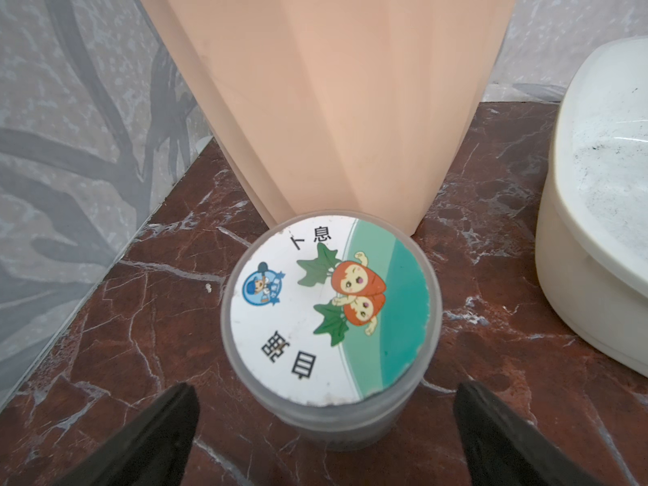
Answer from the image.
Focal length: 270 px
Q1. dist the point at <578, 269> to the point at <93, 313>, in centimeters? Number only.
A1. 31.7

Q2. How far from the point at <628, 274> is the point at <195, 330>, in centimeters? Number only.
A2. 23.3

Q3. Let me know the depth of the point at <371, 39>. Report lengths in centimeters. Number only.
A3. 9.0

Q4. Please compute the straight-line distance between the point at <269, 42> and the point at <371, 39>. Report lengths in centimeters. Number only.
A4. 3.4

Q5. Find the depth of the point at <578, 269>. Report lengths in centimeters. Number only.
A5. 13.3

Q6. Depth order question: does the point at <195, 330> come after the point at <628, 274> going away from the camera?
A6. Yes

Q7. depth of the point at <65, 199>
Report lengths in centimeters. Number only.
A7. 26.2

